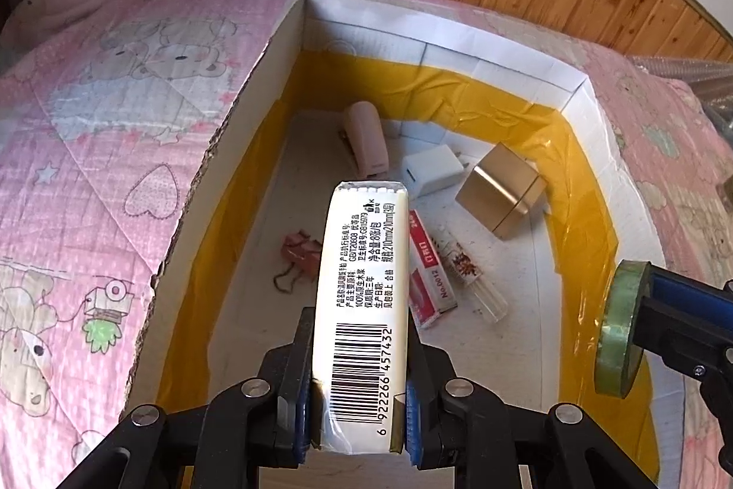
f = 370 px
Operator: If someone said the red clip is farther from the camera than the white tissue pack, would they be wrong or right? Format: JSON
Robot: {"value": "right"}
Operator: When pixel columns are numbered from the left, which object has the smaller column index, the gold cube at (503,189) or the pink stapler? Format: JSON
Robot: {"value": "the pink stapler"}
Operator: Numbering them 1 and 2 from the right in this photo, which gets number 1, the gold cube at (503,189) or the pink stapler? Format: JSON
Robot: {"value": "the gold cube"}
